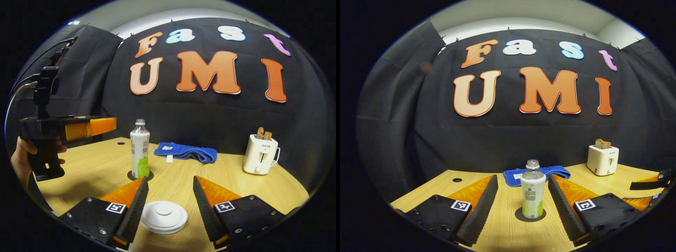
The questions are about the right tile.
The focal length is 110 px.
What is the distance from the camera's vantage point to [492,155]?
0.560 m

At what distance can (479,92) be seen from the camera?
1.829ft

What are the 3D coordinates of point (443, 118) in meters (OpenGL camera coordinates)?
(-0.369, 0.050, -0.565)

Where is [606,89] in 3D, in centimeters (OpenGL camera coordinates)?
(62.5, 27.7, -47.2)

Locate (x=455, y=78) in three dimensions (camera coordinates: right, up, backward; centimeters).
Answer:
(-34.5, 33.9, -59.9)

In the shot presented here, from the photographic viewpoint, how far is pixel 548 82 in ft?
1.695

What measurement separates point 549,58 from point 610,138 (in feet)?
2.285

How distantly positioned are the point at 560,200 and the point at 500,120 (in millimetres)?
486

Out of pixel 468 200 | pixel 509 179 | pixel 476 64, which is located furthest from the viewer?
pixel 476 64

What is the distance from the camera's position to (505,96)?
0.537 metres

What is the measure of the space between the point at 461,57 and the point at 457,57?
0.042 meters

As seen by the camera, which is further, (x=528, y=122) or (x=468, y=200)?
(x=528, y=122)

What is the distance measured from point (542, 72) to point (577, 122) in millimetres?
372

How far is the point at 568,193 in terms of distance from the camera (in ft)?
0.270

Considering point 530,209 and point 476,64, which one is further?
point 476,64

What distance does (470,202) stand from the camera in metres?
0.077

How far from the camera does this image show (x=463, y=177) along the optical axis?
1.612 ft

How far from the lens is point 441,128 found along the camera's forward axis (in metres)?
0.564

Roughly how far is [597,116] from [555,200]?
64.6 cm

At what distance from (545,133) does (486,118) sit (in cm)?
31.1

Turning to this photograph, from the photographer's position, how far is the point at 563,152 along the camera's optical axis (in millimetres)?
553

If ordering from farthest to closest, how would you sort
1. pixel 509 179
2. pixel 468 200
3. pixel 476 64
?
pixel 476 64, pixel 509 179, pixel 468 200
